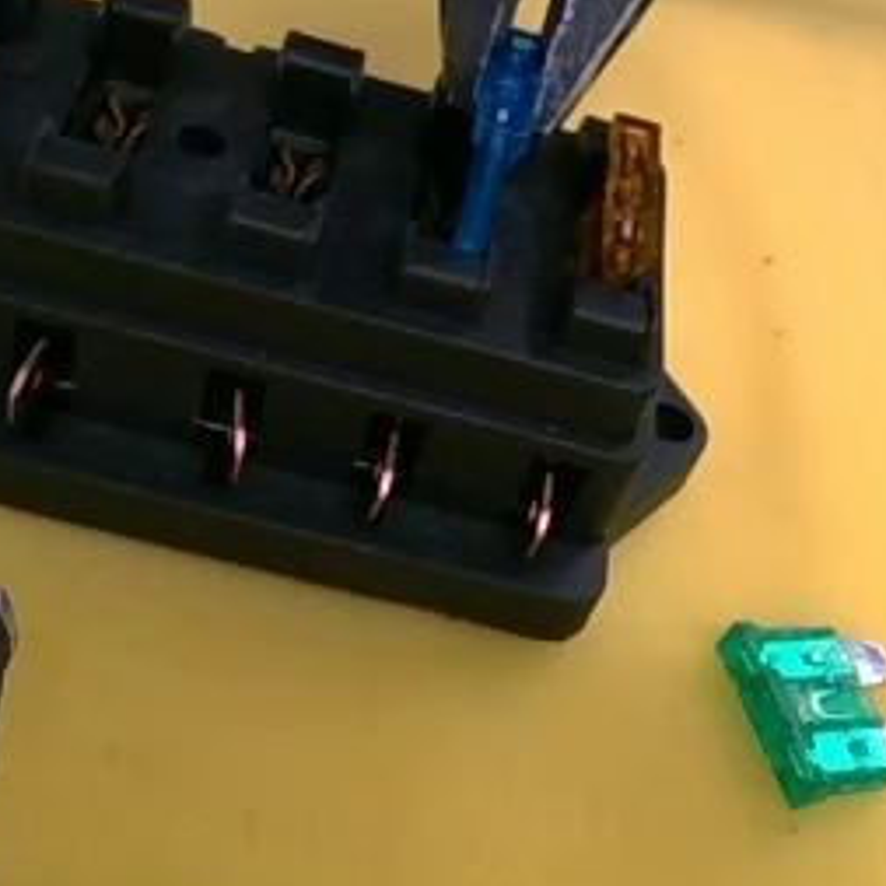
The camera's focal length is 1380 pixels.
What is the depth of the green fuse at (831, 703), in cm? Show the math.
Actual size ≈ 1.7 cm
Endpoints: (796, 628), (871, 790)
Size in the image = sqrt((871 - 796)^2 + (790 - 628)^2) = 179 px
Depth = focal length * actual size / size in the image = 1380 * 1.7 / 179 = 13.1 cm
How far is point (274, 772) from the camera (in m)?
0.116
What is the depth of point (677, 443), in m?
0.145
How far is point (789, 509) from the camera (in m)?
0.147
